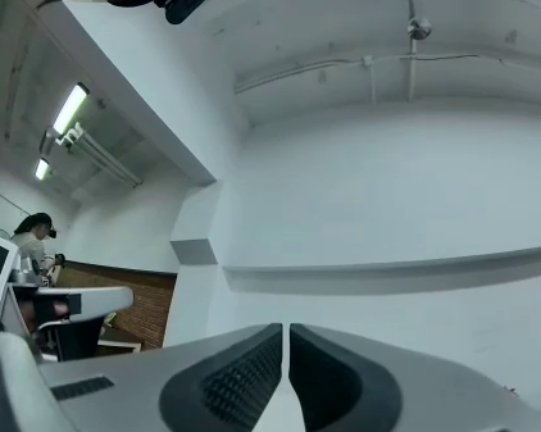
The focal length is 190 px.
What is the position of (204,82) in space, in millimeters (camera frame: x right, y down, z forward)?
(-576, -1143, 1462)

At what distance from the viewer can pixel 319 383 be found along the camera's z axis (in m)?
0.071

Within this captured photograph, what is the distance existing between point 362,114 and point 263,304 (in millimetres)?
1857

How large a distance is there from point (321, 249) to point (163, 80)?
1.515 meters

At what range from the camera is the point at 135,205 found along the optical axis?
257.5cm

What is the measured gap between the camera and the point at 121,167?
2.851 meters

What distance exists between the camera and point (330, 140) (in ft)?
5.206

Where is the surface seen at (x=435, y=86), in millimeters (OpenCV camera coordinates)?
(1581, -1310, 1331)

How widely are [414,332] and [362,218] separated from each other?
74.3 cm

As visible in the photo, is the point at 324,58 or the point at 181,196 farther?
the point at 181,196

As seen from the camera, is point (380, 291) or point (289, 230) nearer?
point (380, 291)

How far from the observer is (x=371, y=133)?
1.448 metres

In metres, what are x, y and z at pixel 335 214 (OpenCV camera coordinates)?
(0.417, -0.010, 1.208)

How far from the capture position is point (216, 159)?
1.597m

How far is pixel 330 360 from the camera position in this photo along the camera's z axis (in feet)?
0.219

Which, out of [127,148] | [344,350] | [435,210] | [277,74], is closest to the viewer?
[344,350]

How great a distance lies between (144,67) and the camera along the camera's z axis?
936mm

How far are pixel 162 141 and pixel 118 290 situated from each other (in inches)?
55.17

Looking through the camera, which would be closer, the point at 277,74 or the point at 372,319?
the point at 372,319

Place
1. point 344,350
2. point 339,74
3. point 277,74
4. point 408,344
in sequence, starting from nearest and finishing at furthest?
point 344,350 < point 408,344 < point 339,74 < point 277,74

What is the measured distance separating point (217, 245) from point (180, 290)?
484 millimetres

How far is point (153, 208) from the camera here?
2292 mm

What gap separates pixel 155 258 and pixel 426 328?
226.7 cm
